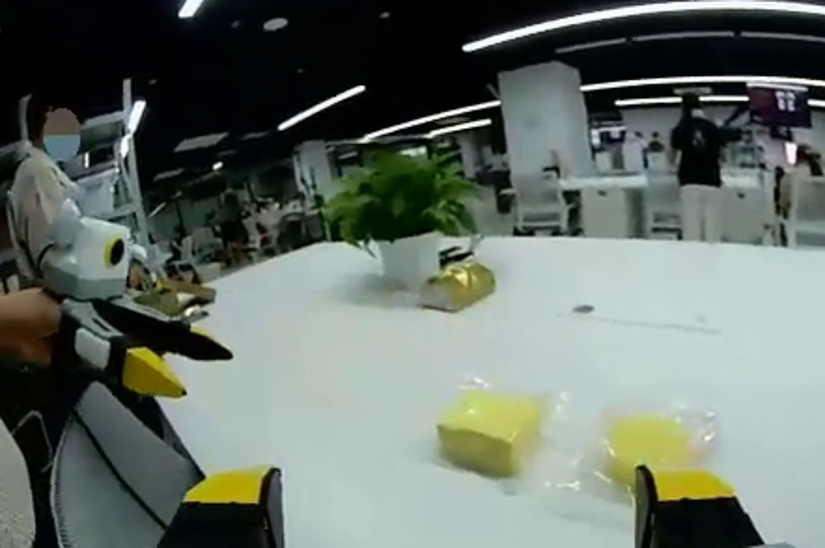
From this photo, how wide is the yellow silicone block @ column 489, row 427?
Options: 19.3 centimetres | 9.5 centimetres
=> 9.5 centimetres
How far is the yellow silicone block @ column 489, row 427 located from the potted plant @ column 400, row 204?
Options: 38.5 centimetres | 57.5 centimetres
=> 57.5 centimetres
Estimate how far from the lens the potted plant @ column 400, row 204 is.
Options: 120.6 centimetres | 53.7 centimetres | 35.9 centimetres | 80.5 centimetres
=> 80.5 centimetres
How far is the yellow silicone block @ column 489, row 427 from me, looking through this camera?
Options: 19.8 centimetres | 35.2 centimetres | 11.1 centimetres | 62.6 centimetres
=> 35.2 centimetres
